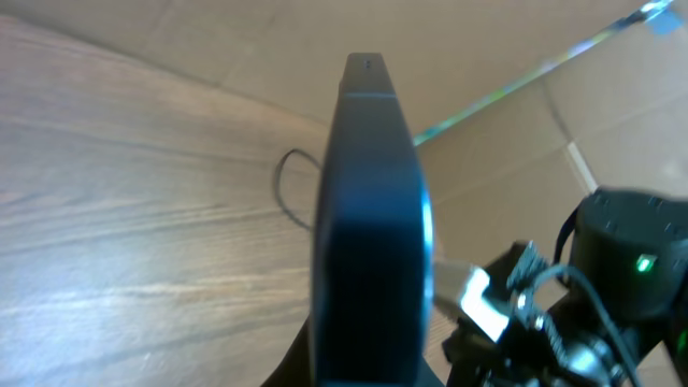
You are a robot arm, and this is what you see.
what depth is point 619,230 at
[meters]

I'd say 0.202 meters.

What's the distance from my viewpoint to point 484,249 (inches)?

It's about 41.4 inches away.

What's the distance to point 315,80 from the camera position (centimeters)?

75.3 centimeters.

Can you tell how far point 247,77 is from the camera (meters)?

Around 0.690 meters.

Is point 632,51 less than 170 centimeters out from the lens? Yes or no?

yes

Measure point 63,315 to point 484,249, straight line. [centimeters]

It comes to 99.2 centimeters.

